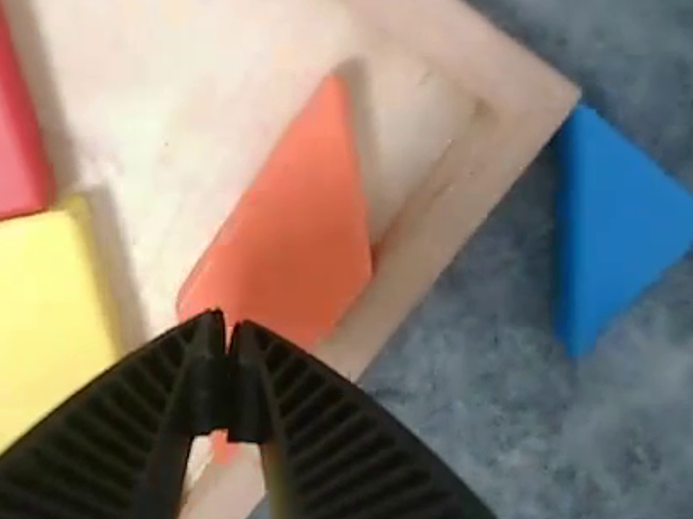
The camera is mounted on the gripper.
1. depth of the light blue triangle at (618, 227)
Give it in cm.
13.7 centimetres.
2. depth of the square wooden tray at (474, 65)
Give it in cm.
12.2 centimetres.
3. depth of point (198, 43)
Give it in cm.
12.2 centimetres.
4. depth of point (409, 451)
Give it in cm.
9.8 centimetres.
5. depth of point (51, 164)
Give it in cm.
12.6 centimetres.
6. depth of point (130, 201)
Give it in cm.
13.1 centimetres.
